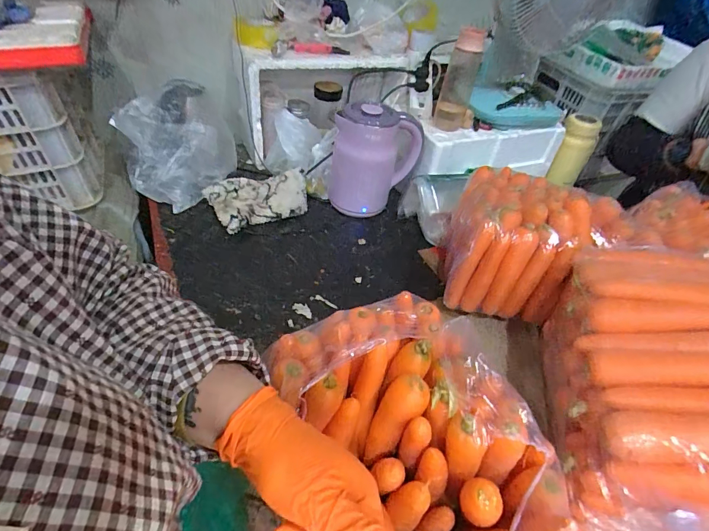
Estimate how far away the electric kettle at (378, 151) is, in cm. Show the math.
Endpoints: (372, 102), (372, 216)
Physical size ≈ 27.5 cm
Size in the image = 216 - 102 = 114 px
Focal length ≈ 380 px
Depth = focal length · physical size / size in the image = 380 · 27.5 / 114 = 91.7 cm
